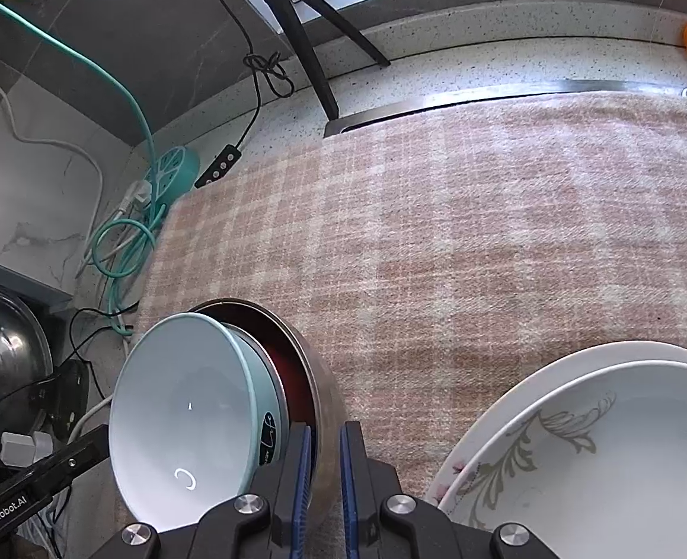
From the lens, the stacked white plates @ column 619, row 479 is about 4.2 inches away.
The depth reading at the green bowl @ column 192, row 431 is 6.0 inches.
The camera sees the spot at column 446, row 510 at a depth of 4.4 inches.
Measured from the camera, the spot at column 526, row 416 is 4.5 inches away.
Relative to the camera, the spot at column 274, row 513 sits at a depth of 2.7 inches.
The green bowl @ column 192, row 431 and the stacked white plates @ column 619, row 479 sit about 7.8 inches from each other.
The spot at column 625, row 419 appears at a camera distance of 4.3 inches.
